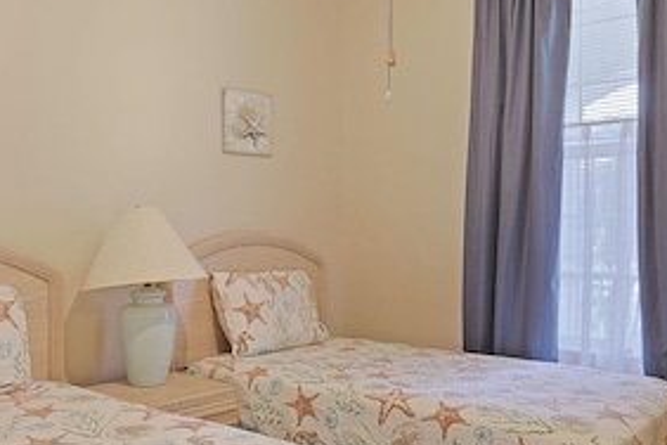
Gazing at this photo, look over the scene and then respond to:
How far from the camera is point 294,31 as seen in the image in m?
3.73

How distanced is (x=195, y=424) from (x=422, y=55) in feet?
7.96

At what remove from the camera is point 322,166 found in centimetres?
389

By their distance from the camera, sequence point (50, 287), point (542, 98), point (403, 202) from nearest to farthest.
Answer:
point (50, 287), point (542, 98), point (403, 202)

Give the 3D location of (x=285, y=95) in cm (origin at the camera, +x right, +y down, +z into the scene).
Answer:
(-25, -66, 368)

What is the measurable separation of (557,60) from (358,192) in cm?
130

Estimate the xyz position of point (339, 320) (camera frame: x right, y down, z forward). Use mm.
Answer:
(41, 567, 3964)

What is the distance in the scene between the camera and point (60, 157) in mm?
2753

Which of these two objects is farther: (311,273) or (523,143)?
(311,273)

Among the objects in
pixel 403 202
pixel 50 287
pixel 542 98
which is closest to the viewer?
pixel 50 287

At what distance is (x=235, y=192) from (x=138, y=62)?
0.76 meters

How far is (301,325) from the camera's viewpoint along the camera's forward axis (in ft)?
10.9

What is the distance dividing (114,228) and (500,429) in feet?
5.38

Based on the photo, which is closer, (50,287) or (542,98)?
(50,287)

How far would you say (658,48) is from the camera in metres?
2.84

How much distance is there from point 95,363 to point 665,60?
8.66 ft

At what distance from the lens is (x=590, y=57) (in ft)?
10.2

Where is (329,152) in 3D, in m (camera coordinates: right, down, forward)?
(-0.01, -0.39, 3.93)

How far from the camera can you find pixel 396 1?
3.76 m

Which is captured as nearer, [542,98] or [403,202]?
[542,98]

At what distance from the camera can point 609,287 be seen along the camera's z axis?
299 centimetres

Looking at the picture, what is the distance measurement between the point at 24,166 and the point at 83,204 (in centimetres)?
27

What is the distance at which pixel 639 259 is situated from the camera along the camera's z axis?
285cm
